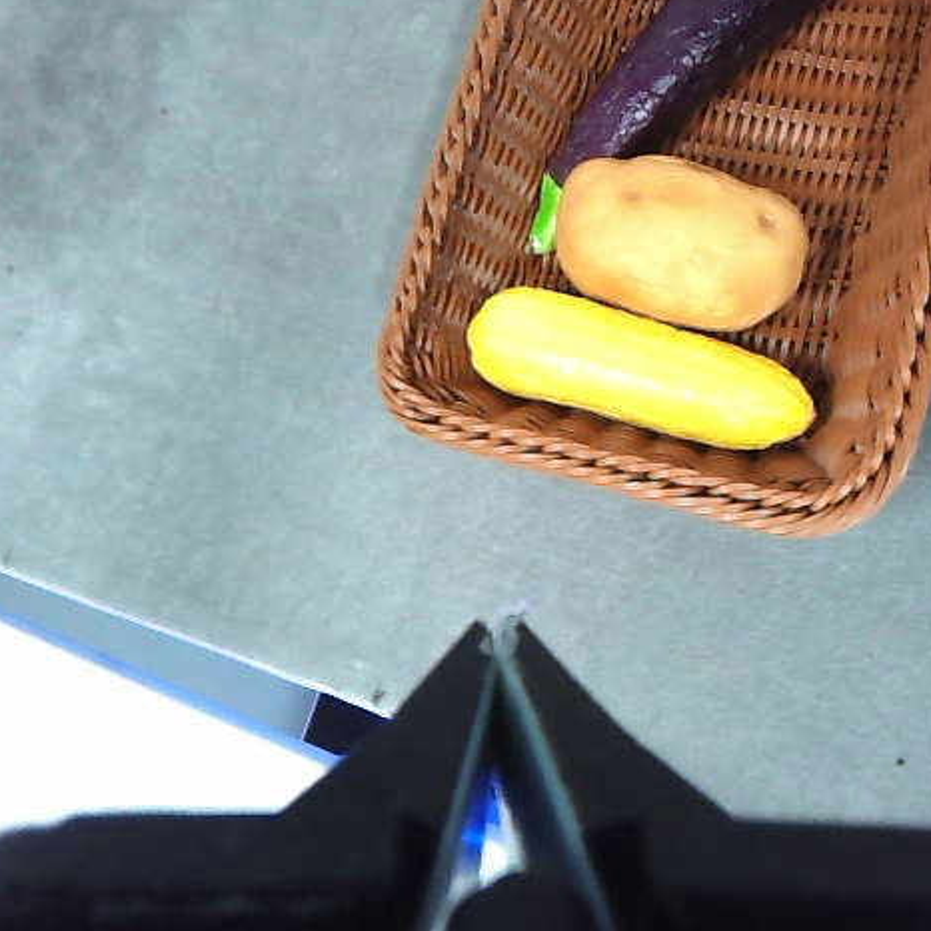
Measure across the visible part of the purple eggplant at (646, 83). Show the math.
Physical size ≈ 3.4 cm
Edge pixels: (622, 57), (682, 122)
Size in the image = √((682 - 622)² + (122 - 57)²) = 88 px
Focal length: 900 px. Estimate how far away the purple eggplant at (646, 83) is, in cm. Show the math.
Depth = focal length · physical size / size in the image = 900 · 3.4 / 88 = 34.8 cm
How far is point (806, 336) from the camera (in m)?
0.35
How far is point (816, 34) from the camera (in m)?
0.37
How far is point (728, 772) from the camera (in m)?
0.34
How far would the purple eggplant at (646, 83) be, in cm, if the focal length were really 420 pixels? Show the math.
Depth = focal length · physical size / size in the image = 420 · 3.4 / 88 = 16.2 cm
